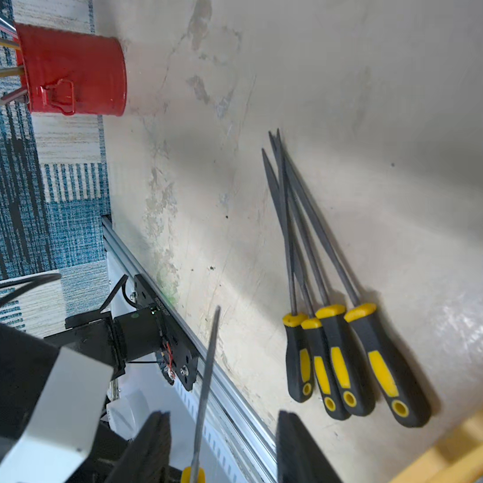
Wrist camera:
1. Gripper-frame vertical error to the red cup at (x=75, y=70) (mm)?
Up 122 mm
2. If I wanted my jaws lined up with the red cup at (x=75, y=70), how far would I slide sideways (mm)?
Left 185 mm
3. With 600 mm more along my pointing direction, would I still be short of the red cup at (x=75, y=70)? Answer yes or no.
No
